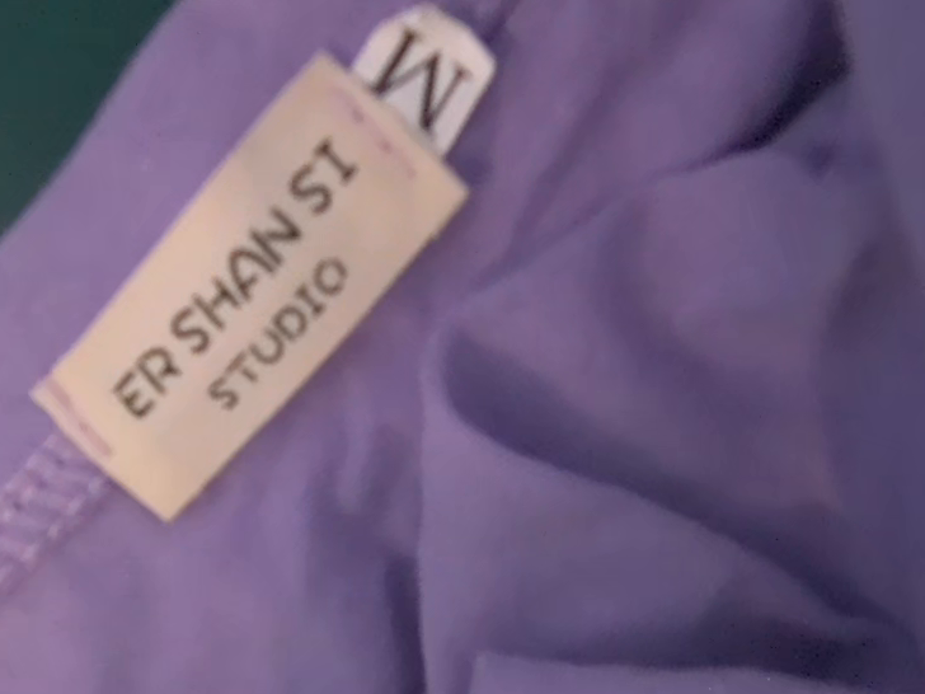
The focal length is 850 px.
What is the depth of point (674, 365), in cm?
7.5
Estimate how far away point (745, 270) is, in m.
0.072
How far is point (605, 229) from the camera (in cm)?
7.2
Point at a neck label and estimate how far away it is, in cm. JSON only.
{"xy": [253, 294], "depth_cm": 7.6}
